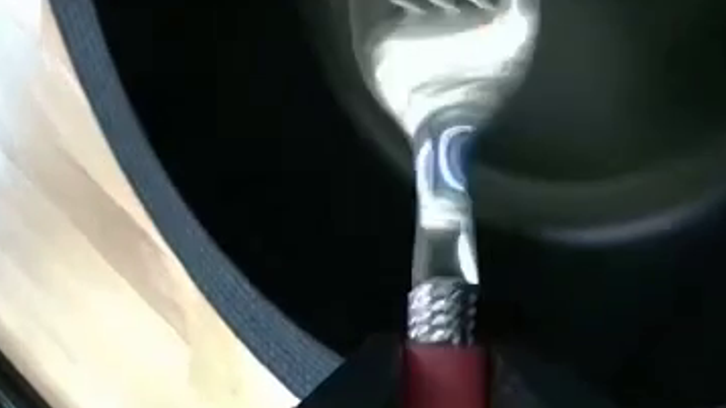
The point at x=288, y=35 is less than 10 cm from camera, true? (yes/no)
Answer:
no
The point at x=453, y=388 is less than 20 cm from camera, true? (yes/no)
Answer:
yes
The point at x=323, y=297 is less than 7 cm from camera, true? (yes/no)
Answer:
no
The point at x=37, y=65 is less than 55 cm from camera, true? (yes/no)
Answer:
yes
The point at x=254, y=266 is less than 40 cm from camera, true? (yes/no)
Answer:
yes
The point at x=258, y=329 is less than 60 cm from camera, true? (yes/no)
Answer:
yes
